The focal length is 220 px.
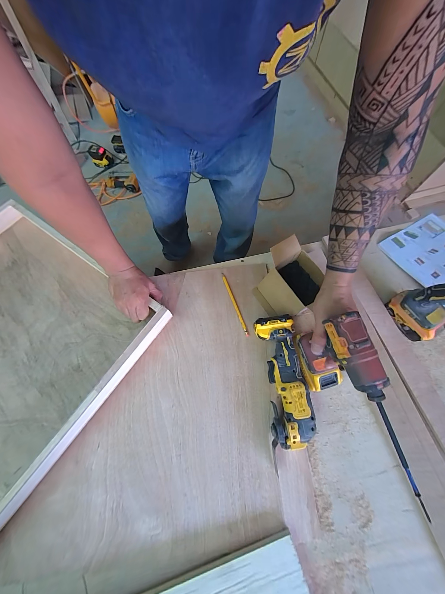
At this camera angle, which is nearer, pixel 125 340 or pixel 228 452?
pixel 228 452

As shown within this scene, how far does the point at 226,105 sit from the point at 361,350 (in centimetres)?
37.6

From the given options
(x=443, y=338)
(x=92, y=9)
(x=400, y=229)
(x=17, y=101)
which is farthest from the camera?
(x=400, y=229)

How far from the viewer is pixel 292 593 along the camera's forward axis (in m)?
0.374

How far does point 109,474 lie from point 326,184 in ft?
5.371

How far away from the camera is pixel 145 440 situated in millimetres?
466

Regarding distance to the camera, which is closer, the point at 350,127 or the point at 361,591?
the point at 350,127

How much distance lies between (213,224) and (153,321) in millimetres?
901

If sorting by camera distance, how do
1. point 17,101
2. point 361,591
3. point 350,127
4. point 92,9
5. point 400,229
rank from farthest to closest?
point 400,229 > point 361,591 > point 350,127 > point 17,101 > point 92,9

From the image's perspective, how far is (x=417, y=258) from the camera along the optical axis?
588 mm

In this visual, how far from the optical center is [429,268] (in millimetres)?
578

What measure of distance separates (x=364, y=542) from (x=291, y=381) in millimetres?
319

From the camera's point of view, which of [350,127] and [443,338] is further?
[443,338]

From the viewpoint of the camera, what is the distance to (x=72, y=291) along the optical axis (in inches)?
22.52

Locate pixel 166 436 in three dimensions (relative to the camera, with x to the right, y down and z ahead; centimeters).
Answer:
(-12.2, 30.3, 46.8)

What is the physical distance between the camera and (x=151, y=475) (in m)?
0.443

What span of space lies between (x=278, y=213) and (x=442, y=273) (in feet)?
2.889

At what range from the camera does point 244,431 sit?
1.543 ft

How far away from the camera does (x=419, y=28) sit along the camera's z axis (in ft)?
0.587

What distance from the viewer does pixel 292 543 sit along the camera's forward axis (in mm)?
393

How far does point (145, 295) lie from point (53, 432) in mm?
344

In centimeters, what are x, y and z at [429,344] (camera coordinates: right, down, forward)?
(50.5, 11.6, 52.7)

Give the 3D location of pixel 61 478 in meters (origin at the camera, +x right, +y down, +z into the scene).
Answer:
(-0.327, 0.369, 0.439)
